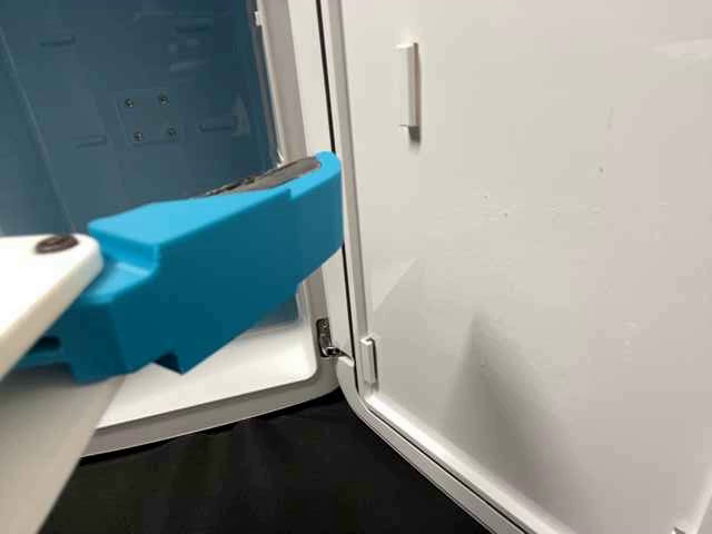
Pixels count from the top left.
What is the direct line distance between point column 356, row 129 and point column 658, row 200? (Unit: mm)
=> 148 mm
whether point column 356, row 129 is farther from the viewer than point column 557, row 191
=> Yep
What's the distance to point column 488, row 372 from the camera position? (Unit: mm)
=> 242 mm
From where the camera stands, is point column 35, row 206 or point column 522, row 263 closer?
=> Point column 522, row 263
